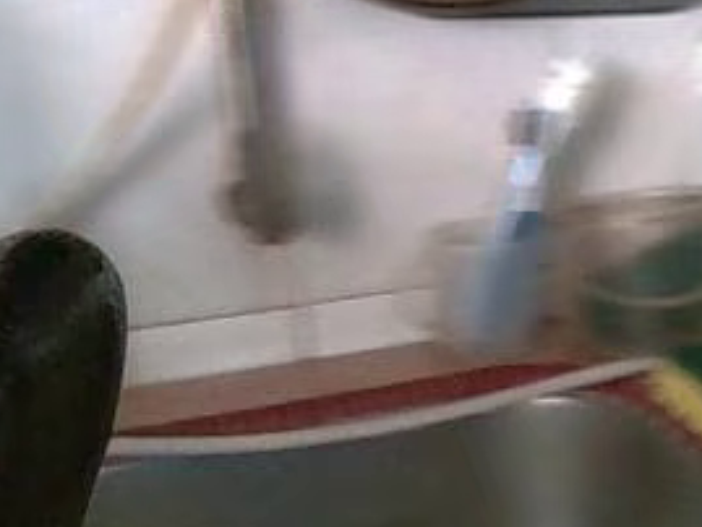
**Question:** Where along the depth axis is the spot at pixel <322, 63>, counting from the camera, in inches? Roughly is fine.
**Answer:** Its depth is about 25 inches.

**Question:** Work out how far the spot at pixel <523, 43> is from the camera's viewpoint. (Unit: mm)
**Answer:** It's about 672 millimeters away.

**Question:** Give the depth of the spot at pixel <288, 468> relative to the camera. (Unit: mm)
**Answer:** Maybe 603 millimeters.

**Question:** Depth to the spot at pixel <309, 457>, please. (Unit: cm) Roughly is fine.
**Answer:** Roughly 60 centimeters from the viewpoint.

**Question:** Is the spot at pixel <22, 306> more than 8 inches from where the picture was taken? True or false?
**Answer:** false

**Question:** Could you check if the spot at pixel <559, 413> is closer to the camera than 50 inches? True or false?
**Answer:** true

